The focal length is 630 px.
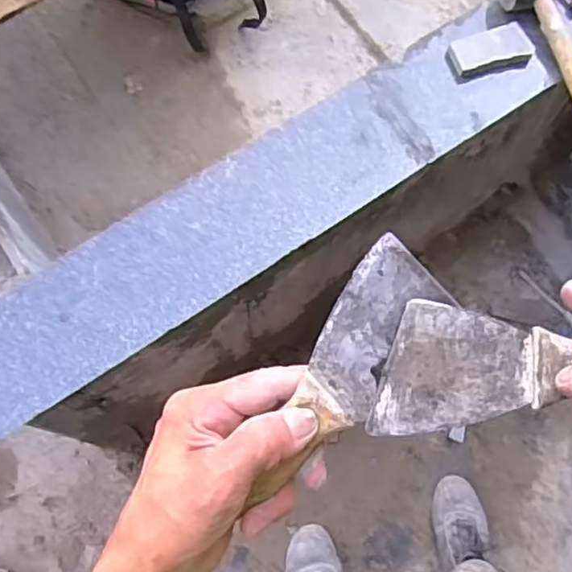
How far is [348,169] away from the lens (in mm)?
979

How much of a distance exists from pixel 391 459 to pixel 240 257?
75.3 centimetres

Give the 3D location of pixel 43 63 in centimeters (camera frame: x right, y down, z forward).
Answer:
(-59.3, -53.5, 163.9)

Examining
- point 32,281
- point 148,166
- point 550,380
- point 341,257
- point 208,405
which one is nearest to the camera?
point 550,380

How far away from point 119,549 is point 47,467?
125.5cm

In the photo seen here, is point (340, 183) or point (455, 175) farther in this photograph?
point (455, 175)

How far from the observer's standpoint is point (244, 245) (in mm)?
932

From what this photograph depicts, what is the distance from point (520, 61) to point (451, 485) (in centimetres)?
87.7

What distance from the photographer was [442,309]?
0.275m

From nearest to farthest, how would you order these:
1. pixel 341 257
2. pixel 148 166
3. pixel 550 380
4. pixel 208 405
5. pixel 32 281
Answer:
pixel 550 380, pixel 208 405, pixel 32 281, pixel 341 257, pixel 148 166

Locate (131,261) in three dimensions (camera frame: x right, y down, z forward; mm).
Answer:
(-223, -31, 931)

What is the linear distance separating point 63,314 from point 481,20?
0.832 metres

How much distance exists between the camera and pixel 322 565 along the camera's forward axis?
1.280m

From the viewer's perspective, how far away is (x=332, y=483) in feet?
4.622

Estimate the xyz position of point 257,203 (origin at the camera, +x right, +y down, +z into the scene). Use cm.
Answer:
(-4.2, -11.8, 95.8)

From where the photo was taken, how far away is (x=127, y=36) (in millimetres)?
1635

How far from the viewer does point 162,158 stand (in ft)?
4.998

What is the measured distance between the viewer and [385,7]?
1.656 meters

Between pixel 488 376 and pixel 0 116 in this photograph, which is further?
pixel 0 116

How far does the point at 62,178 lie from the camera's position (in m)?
1.508

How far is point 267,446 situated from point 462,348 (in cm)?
9.8

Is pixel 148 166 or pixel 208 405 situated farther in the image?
pixel 148 166

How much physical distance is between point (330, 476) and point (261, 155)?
783 millimetres
